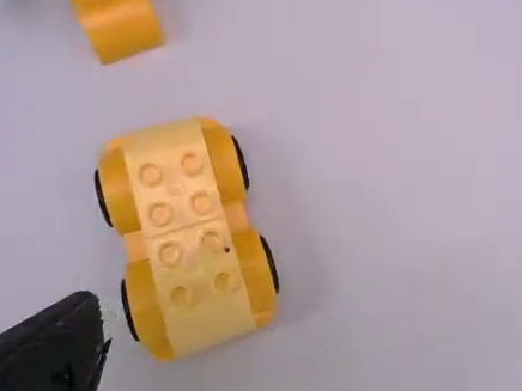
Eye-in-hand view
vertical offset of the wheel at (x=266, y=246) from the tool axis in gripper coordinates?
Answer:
Down 56 mm.
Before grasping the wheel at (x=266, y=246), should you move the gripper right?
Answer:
No.
